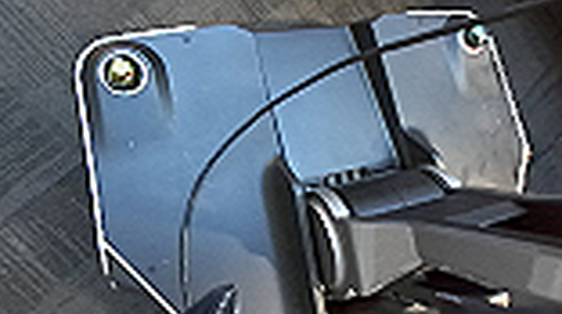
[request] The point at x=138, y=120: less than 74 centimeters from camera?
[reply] yes
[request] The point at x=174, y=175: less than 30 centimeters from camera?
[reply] no
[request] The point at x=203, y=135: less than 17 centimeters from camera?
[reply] no
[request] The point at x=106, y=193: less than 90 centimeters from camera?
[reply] yes
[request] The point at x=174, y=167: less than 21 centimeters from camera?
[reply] no
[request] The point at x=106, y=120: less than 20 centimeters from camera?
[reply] no
